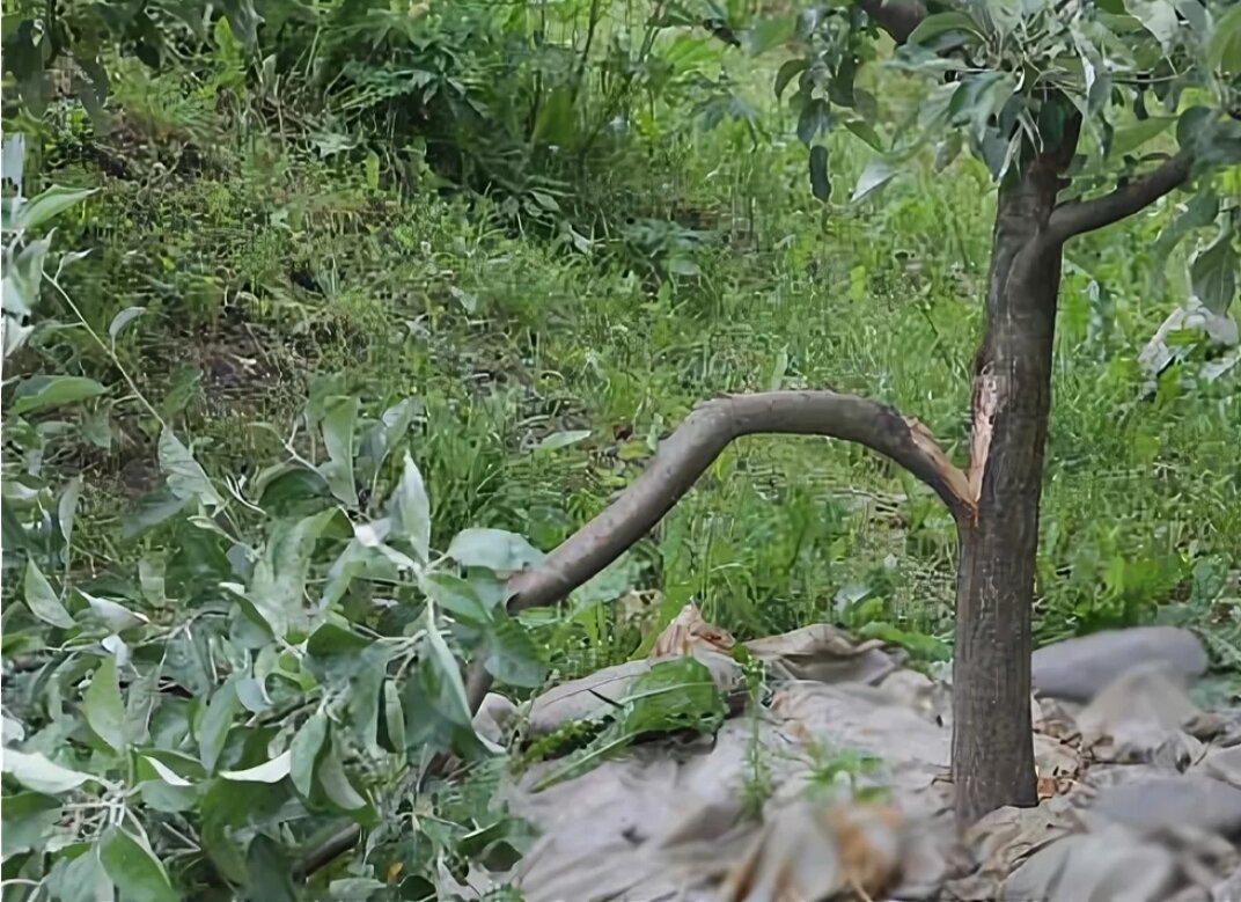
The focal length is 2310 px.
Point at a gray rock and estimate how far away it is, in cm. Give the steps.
Location: (1114, 659)
Edge pixels: (1032, 673), (1202, 644)
Size in the image = sqrt((1202 - 1032)^2 + (673 - 644)^2) = 172 px
True size: about 24.0 cm
Distance from the camera = focal length * true size / size in the image = 2310 * 24.0 / 172 = 322.3 cm
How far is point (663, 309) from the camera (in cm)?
337.7
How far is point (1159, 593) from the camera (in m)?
3.313
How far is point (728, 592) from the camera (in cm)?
329.9
